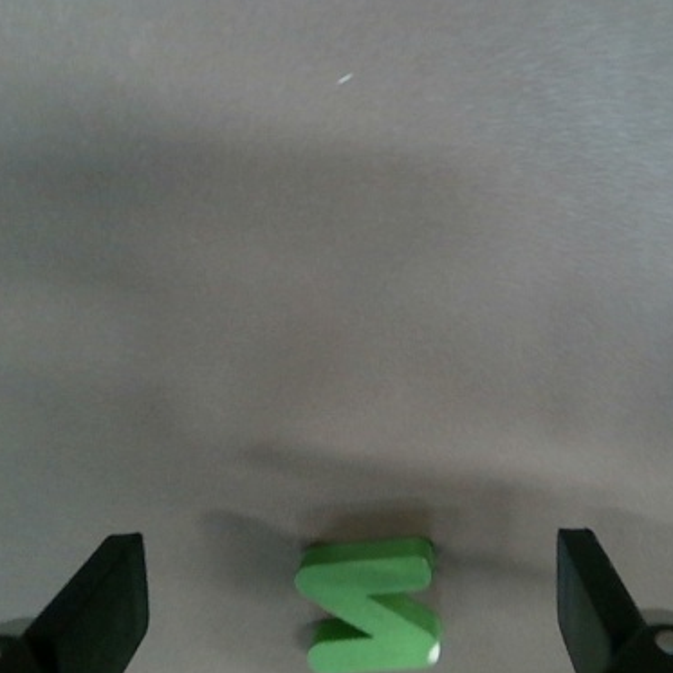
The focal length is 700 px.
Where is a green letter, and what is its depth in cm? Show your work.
Pixel: (370, 607)
Edges: (363, 539), (372, 672)
Size in the image = sqrt((372 - 363)^2 + (672 - 539)^2) = 133 px
Physical size: about 3.1 cm
Distance = focal length * physical size / size in the image = 700 * 3.1 / 133 = 16.3 cm
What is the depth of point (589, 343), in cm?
15.6
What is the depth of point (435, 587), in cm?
16.8
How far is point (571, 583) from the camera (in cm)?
13.3
